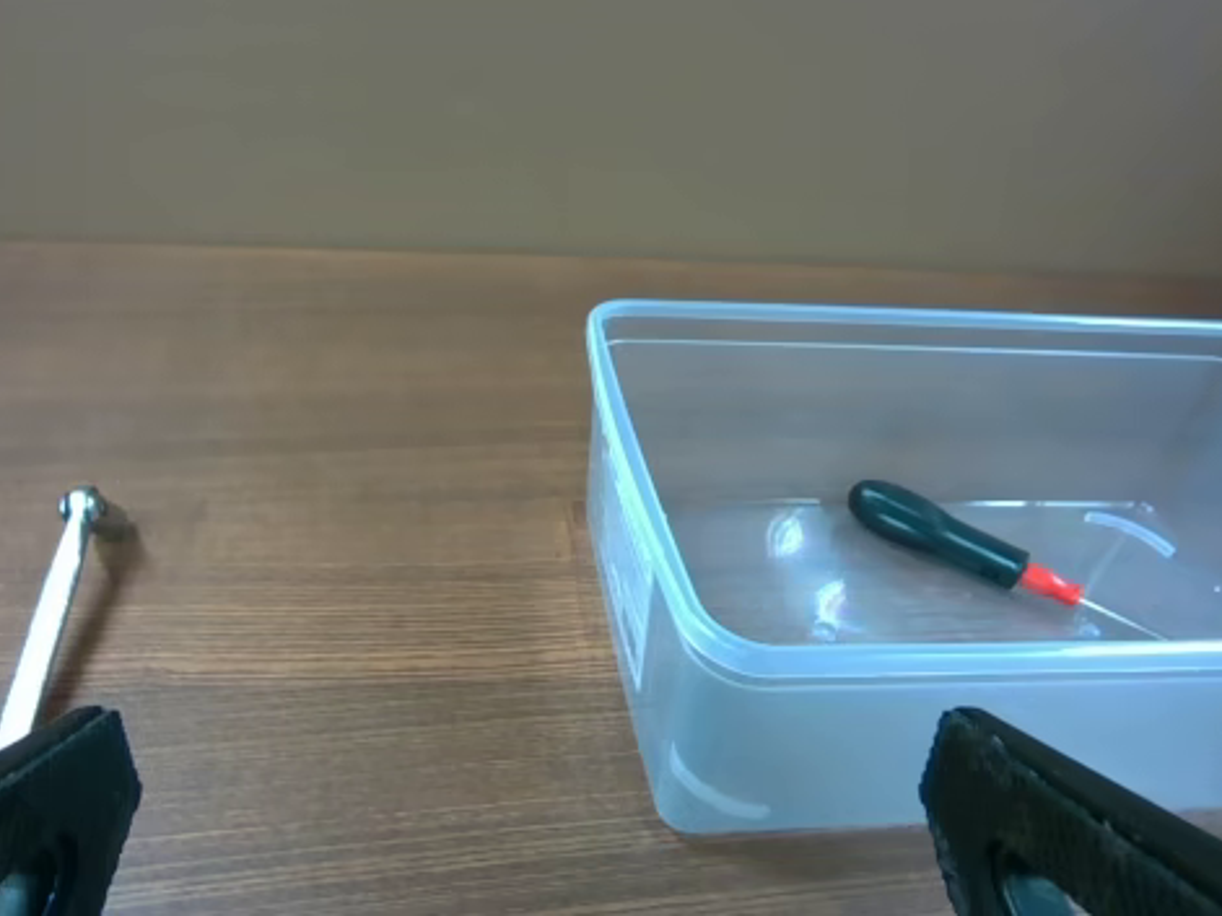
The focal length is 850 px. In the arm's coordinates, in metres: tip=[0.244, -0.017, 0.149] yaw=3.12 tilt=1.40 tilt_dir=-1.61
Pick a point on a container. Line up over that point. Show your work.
Container: pixel (1142, 445)
Where the gripper would land: below the image
Error right in the image ≈ 0.296 m
Error up in the image ≈ 0.264 m
Image right, in the arm's axes = (cos(yaw), sin(yaw)) = (cos(3.12), sin(3.12)) = (-1.000, 0.022)
Image up, in the arm's axes = (-sin(yaw), cos(yaw)) = (-0.022, -1.000)
Move = error right × image right + error up × image up = 0.296 × (-1.000, 0.022) + 0.264 × (-0.022, -1.000) = (-0.302, -0.257) m
New position = tip + move = (0.244, -0.017) + (-0.302, -0.257) = (-0.058, -0.274) m
Length of the move = √((-0.302)² + (-0.257)²) = 0.397 m
Lined up before moving (within 0.02 m)? 0.397 ≥ 0.02, so no
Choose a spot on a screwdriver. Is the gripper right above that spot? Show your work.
Screwdriver: pixel (893, 512)
Where the gripper would land: below the image
Error right in the image ≈ 0.170 m
Error up in the image ≈ 0.230 m
Image right, in the arm's axes = (cos(yaw), sin(yaw)) = (cos(3.12), sin(3.12)) = (-1.000, 0.022)
Image up, in the arm's axes = (-sin(yaw), cos(yaw)) = (-0.022, -1.000)
Move = error right × image right + error up × image up = 0.170 × (-1.000, 0.022) + 0.230 × (-0.022, -1.000) = (-0.175, -0.226) m
New position = tip + move = (0.244, -0.017) + (-0.175, -0.226) = (0.069, -0.243) m
Length of the move = √((-0.175)² + (-0.226)²) = 0.286 m
Lined up (within 0.02 m)? 0.286 ≥ 0.02, so no
